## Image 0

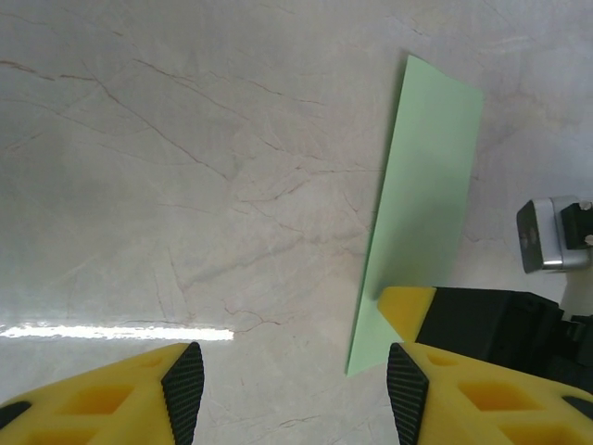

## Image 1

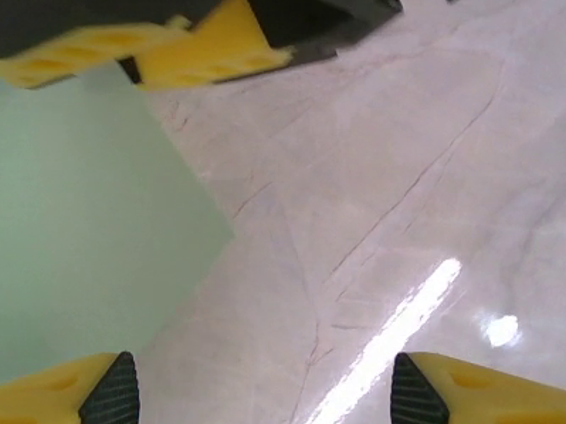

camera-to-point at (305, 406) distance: 18.7 centimeters.
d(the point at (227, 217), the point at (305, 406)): 6.7 centimeters.
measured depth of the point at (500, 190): 21.9 centimeters.
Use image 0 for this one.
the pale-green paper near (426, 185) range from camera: 24.3 centimeters.
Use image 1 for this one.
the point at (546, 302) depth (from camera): 21.7 centimeters.
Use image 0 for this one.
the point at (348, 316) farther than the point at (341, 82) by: 4.3 centimeters.
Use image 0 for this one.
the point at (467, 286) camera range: 30.9 centimeters.
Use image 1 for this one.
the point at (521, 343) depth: 21.1 centimeters.
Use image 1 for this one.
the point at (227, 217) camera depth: 19.0 centimeters.
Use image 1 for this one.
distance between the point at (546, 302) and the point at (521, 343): 1.9 centimeters.
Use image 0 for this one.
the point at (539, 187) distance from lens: 35.3 centimeters.
